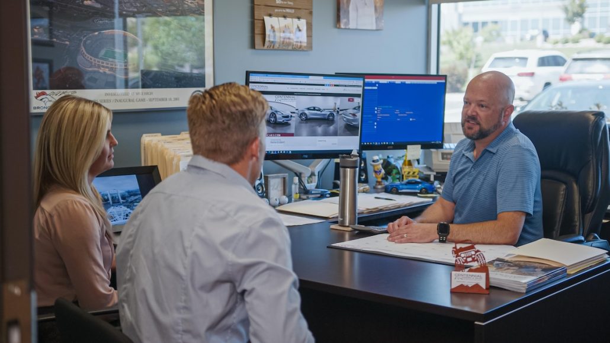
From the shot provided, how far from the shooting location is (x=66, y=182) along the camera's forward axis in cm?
191

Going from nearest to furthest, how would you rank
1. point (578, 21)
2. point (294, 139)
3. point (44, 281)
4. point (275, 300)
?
point (275, 300), point (44, 281), point (294, 139), point (578, 21)

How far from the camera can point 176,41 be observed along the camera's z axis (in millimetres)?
2934

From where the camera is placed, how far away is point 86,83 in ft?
8.66

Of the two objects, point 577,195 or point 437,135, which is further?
point 437,135

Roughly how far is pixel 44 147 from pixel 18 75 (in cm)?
150

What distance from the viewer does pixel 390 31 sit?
4.06 metres

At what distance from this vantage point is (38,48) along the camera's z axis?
247 centimetres

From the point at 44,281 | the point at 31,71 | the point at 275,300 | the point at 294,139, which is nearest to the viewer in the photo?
the point at 275,300

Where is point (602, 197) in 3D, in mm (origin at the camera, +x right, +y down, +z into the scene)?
(1227, 107, 2719)

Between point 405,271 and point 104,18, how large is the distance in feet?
5.36

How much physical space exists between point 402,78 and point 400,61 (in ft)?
2.47

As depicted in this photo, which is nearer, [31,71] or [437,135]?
[31,71]

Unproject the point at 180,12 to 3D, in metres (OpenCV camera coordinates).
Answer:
(-0.55, -0.71, 2.93)

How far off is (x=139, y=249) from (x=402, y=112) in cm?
224

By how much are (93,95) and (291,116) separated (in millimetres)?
873

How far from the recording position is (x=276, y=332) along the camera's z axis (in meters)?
1.27

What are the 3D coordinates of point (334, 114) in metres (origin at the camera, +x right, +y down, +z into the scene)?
(0.14, -0.28, 3.17)

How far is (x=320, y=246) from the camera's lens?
2180mm

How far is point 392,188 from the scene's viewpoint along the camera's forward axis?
129 inches

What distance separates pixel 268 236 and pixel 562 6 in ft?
10.8

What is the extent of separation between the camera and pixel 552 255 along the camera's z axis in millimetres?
1910

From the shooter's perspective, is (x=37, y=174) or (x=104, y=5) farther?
(x=104, y=5)
